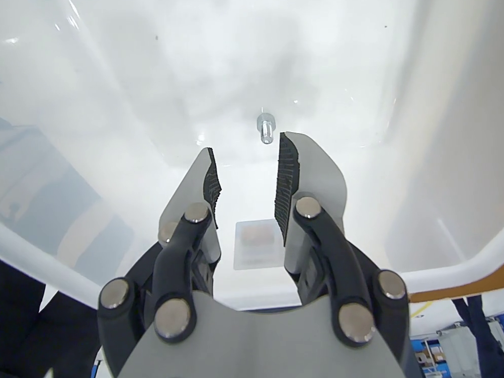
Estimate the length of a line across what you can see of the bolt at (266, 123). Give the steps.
Physical size ≈ 2.1 cm
Endpoints: (266, 113), (266, 144)
Size in the image = 144 - 113 = 31 px
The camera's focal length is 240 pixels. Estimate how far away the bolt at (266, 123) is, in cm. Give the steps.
Distance from the camera = focal length * physical size / size in the image = 240 * 2.1 / 31 = 16.3 cm
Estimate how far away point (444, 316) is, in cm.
405.6
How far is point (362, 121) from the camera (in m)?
0.169
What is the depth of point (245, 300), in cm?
13.0
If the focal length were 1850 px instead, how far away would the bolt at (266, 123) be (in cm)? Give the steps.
Distance from the camera = focal length * physical size / size in the image = 1850 * 2.1 / 31 = 125.3 cm
